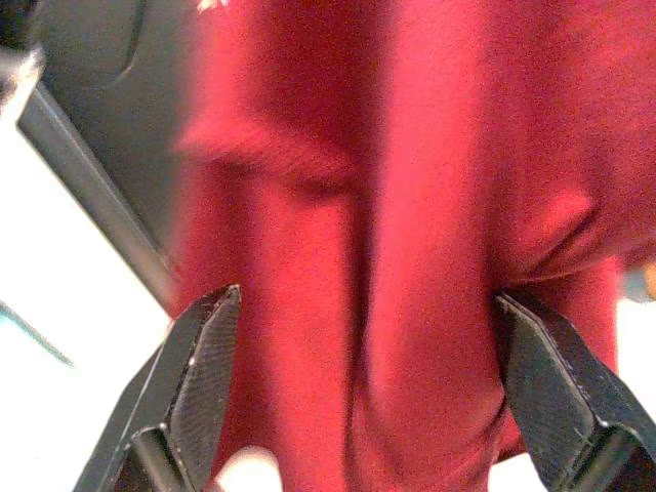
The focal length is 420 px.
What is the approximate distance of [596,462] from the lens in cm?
6.8

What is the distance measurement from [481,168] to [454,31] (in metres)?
0.026

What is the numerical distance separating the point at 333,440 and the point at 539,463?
57 millimetres

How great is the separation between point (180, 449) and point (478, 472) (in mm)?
81

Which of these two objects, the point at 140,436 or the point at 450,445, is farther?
the point at 450,445

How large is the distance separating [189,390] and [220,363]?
1.5 cm

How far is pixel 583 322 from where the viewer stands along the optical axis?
0.098 metres

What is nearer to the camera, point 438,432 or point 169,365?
point 169,365

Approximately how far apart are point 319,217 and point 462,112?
42mm

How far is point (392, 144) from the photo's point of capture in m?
0.083

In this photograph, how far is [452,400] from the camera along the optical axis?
0.098 meters

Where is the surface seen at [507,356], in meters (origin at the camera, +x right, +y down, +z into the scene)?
(0.039, 0.025, 0.090)

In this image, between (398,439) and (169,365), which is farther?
(398,439)

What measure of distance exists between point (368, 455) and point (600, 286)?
7.3cm

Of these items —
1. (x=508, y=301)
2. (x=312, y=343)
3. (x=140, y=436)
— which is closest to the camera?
(x=140, y=436)

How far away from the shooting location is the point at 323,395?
0.115 m

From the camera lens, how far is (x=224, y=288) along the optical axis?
106 mm

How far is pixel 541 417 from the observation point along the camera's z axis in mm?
81

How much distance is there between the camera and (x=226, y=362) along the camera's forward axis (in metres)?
0.091

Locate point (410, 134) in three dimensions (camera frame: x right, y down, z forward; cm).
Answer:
(1.5, -2.0, 7.8)

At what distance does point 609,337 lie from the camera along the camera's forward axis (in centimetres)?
10.0

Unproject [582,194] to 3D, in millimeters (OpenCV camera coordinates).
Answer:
(52, -9, 85)

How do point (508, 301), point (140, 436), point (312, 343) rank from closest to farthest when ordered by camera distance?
1. point (140, 436)
2. point (508, 301)
3. point (312, 343)
